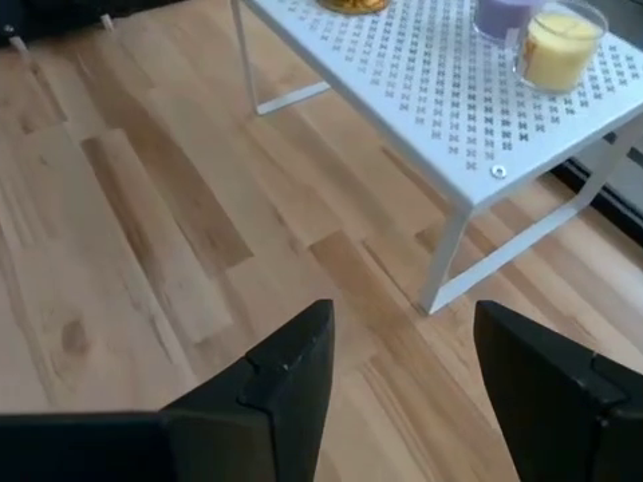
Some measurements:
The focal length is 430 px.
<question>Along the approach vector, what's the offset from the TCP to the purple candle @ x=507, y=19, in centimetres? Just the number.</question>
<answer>26.7</answer>
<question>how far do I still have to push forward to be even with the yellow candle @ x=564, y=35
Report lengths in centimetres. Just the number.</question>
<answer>20.9</answer>
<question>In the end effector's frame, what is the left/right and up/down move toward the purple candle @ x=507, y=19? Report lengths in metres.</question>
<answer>0.093 right and 0.100 up</answer>
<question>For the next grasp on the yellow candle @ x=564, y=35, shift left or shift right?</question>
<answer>right</answer>
